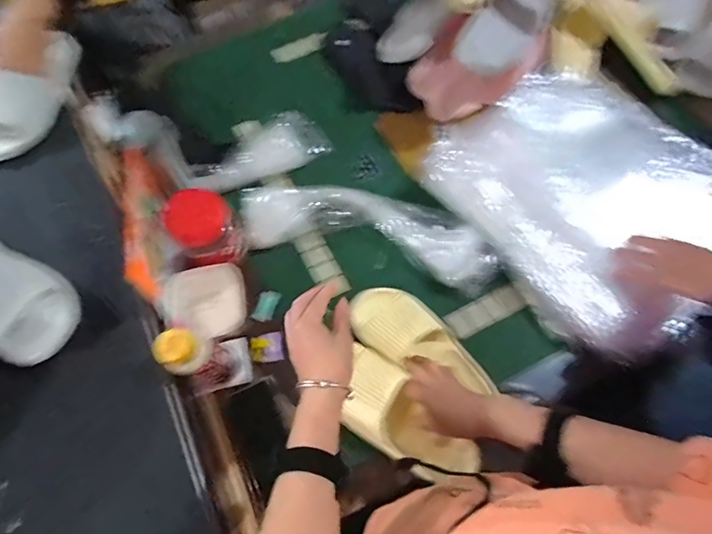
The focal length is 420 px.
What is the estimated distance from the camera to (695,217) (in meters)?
0.703

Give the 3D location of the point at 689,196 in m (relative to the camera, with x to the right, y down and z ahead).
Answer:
(0.522, -0.110, 0.711)

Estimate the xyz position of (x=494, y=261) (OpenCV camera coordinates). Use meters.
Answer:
(0.201, -0.008, 0.642)

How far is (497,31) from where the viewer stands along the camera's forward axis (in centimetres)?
70.6

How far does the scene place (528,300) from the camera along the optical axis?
2.203ft

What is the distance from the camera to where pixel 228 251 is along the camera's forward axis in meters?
0.635

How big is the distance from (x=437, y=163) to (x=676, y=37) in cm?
57.8

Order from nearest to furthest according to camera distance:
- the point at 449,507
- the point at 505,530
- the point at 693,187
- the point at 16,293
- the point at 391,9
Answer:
the point at 505,530
the point at 449,507
the point at 16,293
the point at 693,187
the point at 391,9

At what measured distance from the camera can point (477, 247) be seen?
0.672 m

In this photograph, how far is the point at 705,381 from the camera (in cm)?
54.7

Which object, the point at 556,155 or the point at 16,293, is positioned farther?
the point at 556,155

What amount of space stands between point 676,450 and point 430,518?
213 millimetres

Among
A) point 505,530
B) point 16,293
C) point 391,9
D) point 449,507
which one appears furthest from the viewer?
point 391,9

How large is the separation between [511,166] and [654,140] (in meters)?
0.254

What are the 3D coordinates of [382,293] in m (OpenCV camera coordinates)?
(0.037, 0.041, 0.651)

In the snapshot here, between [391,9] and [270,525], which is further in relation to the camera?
[391,9]

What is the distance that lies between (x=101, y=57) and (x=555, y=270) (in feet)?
3.163

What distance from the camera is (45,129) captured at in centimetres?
64.8

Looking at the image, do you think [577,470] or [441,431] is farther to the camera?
[441,431]

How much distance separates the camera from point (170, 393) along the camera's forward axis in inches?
20.12

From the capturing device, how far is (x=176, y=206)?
576 mm

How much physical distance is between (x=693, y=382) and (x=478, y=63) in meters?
0.574

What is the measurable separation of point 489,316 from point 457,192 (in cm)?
20.3
